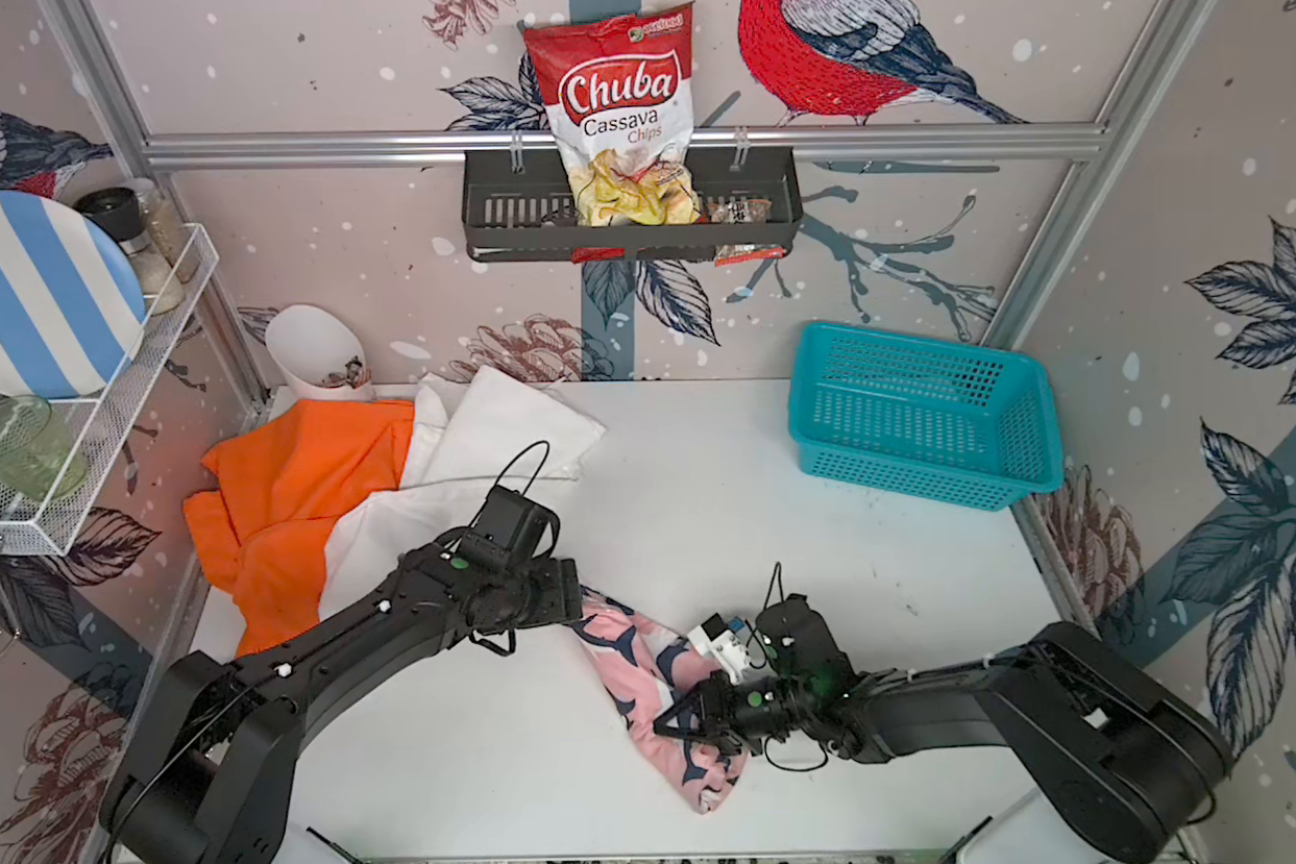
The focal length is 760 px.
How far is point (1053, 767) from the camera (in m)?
0.477
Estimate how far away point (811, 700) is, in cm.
74.3
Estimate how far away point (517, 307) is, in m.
1.186
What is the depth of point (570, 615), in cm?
79.9
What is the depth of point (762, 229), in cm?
91.1
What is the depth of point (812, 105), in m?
0.956
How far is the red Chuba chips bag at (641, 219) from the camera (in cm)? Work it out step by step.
Opposite edges: (582, 224), (700, 214)
Physical size ≈ 14.0 cm
Apparent size = sqrt((700 - 582)^2 + (224 - 214)^2) = 118 px
Depth = focal length * physical size / apparent size = 760 * 14.0 / 118 = 90.2 cm
